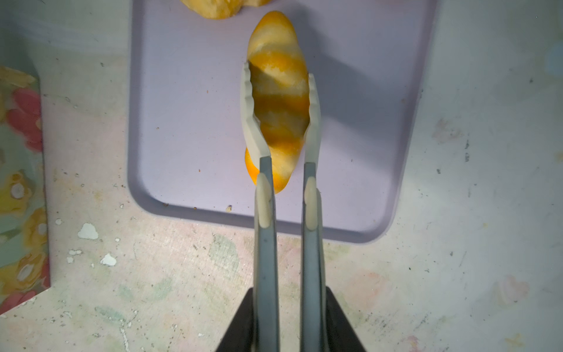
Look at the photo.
What's the 3D distance the ridged croissant @ (278, 100) to point (357, 96)? Give it in centimetres. Number only.
10.1
Determine whether the ridged croissant @ (278, 100) or point (148, 123) is closer to the camera.
ridged croissant @ (278, 100)
Can you measure point (148, 123) to point (120, 226)? Give it in centimetres. Number only.
10.8
What is the Euclidean distance between point (429, 253) and point (505, 110)? Give it in centimetres. Number only.
16.1
How far away does point (120, 226) sit from the point where this was shot? Give it in centimetres. Number only.
21.2
